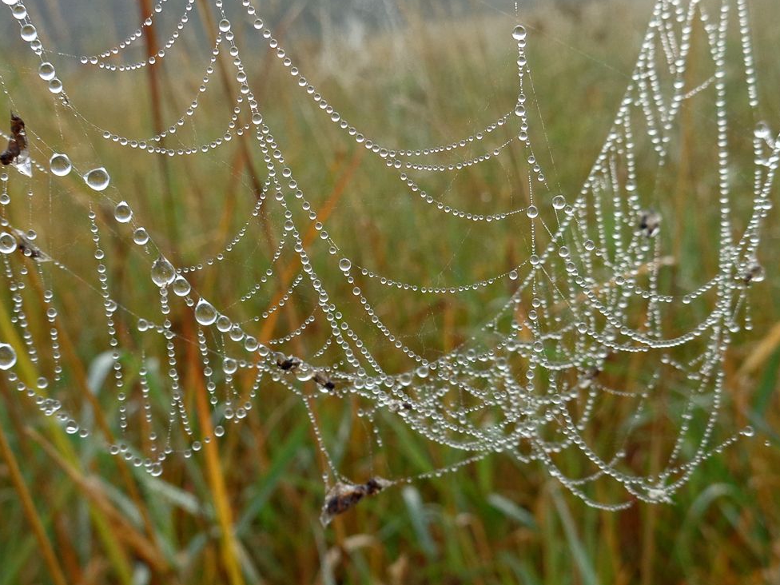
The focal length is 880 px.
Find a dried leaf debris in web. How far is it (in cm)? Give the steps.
Location: (349, 497)
Edges: (321, 512), (384, 479)
Size in the image = sqrt((384 - 321)**2 + (512 - 479)**2) = 71 px
Real size ~ 1.2 cm
Depth = focal length * real size / size in the image = 880 * 1.2 / 71 = 14.9 cm
